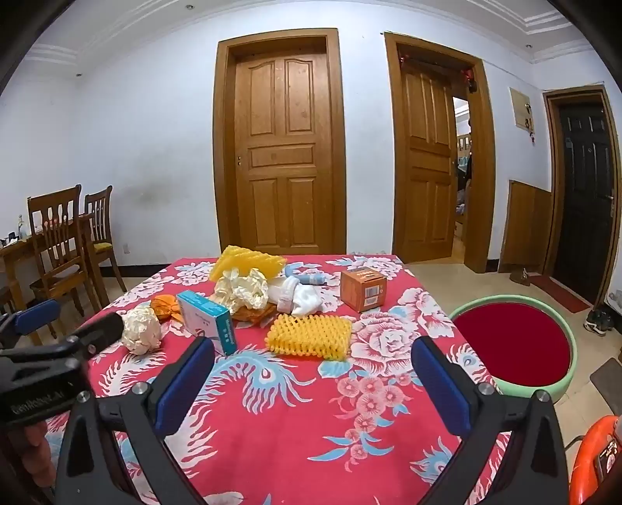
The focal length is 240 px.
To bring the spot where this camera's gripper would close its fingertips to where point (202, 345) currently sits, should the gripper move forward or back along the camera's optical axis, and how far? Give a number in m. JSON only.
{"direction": "back", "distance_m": 0.031}

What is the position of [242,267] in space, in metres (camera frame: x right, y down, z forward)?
(-0.081, -0.003, 0.273)

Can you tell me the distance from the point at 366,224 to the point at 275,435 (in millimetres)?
1656

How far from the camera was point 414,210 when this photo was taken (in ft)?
6.19

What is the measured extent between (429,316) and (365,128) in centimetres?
157.0

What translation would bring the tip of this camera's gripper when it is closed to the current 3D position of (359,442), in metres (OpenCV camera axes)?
(0.033, 0.083, 0.003)

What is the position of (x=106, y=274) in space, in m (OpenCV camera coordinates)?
(-2.262, 0.052, 1.912)

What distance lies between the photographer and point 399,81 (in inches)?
49.87

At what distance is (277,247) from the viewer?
1.98 metres

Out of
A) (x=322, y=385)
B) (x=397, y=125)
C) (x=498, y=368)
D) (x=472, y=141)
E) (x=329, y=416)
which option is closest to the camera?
(x=329, y=416)

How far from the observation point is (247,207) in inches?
73.61

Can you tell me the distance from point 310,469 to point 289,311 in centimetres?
19.9

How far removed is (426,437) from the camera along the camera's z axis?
126mm

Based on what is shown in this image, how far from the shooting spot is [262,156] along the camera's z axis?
172.0 centimetres

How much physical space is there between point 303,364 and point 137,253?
231.4 centimetres

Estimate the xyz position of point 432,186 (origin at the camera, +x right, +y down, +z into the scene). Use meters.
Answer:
(1.092, -0.753, 1.863)

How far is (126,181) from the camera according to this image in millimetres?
1569

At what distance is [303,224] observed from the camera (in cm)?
189.9

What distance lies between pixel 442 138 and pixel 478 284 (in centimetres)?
135.6

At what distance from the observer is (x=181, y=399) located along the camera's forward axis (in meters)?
0.07

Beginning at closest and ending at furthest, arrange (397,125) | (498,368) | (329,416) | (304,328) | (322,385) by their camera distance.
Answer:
1. (329,416)
2. (322,385)
3. (304,328)
4. (498,368)
5. (397,125)

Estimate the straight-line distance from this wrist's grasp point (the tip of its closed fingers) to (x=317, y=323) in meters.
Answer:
0.12

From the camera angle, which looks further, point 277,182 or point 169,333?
point 277,182

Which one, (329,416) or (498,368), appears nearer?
(329,416)

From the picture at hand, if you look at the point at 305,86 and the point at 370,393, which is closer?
the point at 370,393

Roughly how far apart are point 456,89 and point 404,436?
2826 millimetres

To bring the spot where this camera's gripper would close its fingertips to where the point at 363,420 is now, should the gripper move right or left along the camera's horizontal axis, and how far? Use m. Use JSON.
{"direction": "right", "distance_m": 0.038}
